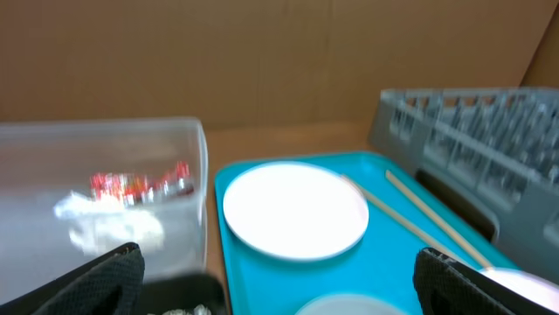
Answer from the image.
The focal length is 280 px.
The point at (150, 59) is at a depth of 51.0 cm.
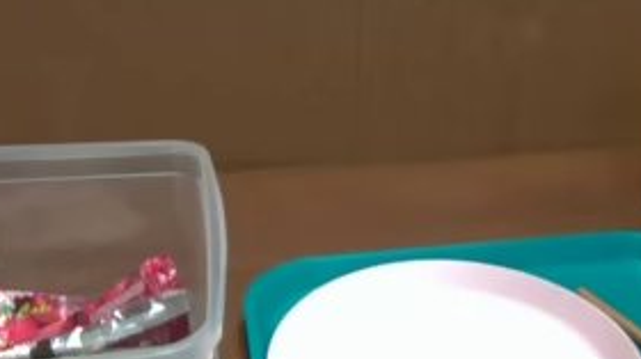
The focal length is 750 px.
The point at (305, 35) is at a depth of 58.9 cm.
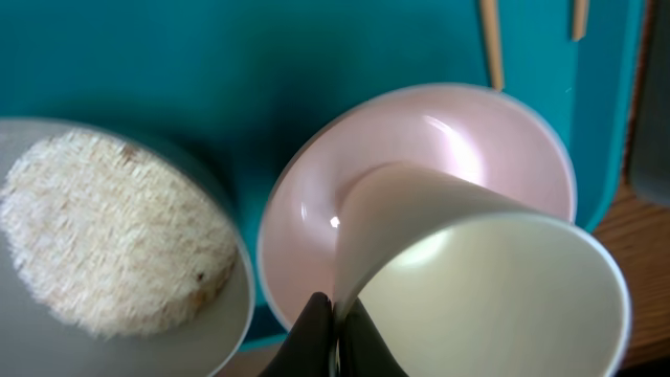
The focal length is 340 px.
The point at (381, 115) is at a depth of 14.8 cm.
